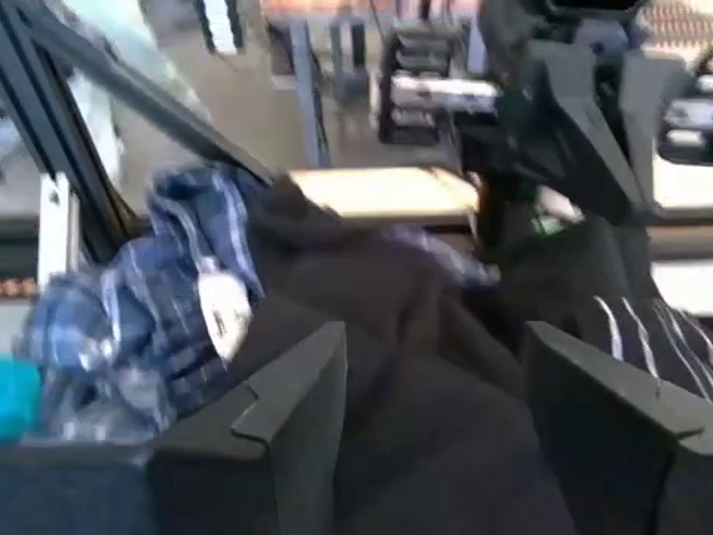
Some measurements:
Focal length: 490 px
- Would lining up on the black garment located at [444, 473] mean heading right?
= yes
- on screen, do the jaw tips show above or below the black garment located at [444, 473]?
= above
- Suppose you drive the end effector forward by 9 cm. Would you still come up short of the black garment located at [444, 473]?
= no
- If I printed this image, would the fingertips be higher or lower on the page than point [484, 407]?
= higher
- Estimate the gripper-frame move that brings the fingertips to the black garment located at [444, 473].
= right 1.1 cm, down 8.2 cm, forward 4.8 cm
